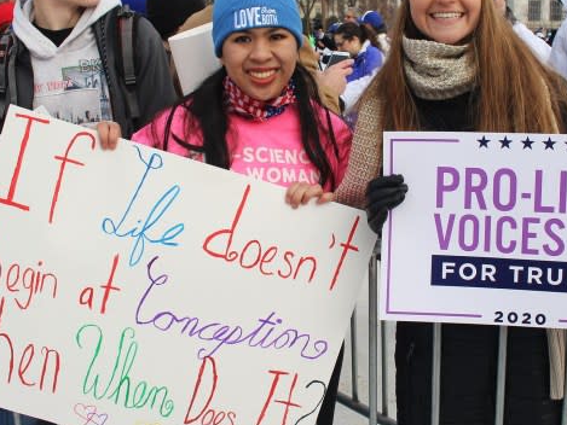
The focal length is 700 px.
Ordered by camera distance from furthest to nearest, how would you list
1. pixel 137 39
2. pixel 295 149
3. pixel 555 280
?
pixel 137 39 > pixel 295 149 > pixel 555 280

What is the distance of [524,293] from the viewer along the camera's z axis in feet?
5.98

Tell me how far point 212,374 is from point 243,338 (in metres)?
0.14

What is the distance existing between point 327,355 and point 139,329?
1.78ft

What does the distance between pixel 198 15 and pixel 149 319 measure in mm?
1670

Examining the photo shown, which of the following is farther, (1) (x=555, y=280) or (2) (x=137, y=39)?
(2) (x=137, y=39)

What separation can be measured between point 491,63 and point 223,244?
0.89 metres

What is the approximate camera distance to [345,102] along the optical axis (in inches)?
174

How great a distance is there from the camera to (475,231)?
183cm

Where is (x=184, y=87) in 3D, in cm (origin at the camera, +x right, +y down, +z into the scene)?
(-40, -50, 284)

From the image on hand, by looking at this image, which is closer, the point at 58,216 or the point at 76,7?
the point at 58,216

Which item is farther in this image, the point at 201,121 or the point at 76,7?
the point at 76,7

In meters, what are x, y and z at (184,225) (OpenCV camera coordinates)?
(-0.28, 0.04, 2.01)

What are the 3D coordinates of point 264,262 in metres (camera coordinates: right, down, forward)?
(-0.05, 0.14, 1.99)

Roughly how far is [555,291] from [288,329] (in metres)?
0.74

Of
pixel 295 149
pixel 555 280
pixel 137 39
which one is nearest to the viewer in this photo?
pixel 555 280

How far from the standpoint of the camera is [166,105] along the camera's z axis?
9.01 feet

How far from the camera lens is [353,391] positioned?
135 inches

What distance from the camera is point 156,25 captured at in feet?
13.5

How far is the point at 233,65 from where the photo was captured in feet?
7.05

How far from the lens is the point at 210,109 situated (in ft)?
7.17

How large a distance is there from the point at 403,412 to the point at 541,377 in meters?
0.42

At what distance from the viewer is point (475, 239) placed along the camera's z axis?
183 cm
